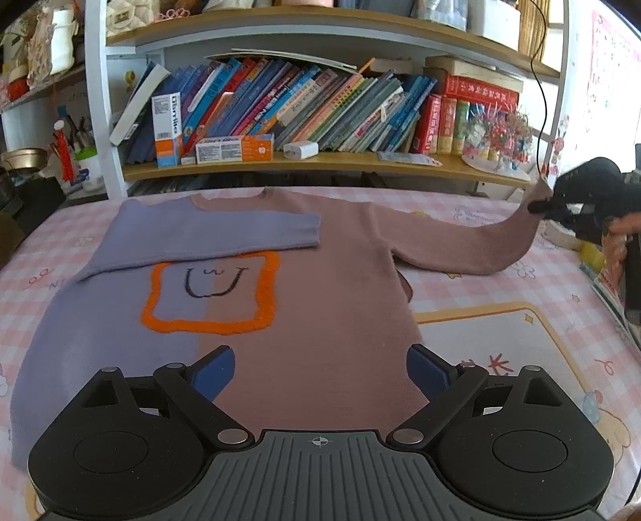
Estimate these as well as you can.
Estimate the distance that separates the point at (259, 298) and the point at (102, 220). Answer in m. 0.373 metres
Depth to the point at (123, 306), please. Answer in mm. 255 millimetres
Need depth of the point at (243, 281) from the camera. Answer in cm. 29.1 centimetres
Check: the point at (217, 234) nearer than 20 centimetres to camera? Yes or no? no
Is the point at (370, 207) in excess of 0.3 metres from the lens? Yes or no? yes
